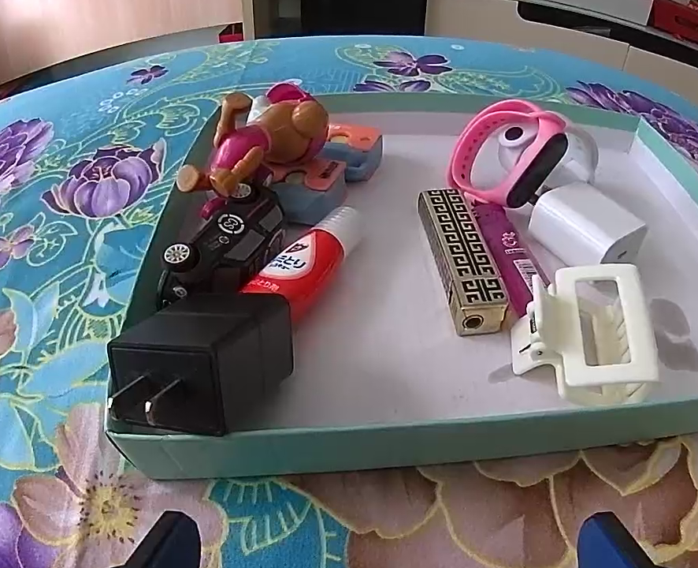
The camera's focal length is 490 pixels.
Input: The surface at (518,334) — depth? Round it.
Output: about 18 cm
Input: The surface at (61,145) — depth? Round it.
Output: about 33 cm
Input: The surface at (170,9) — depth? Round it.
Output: about 128 cm
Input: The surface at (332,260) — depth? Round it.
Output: about 19 cm
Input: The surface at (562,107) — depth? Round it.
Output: about 29 cm
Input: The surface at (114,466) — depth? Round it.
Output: about 15 cm
